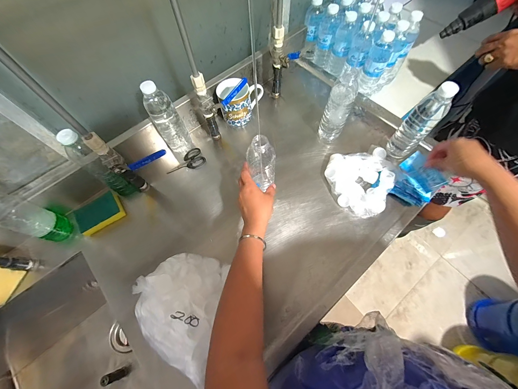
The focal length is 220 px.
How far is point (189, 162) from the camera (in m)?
0.627
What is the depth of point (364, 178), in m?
0.556
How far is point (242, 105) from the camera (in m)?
0.611
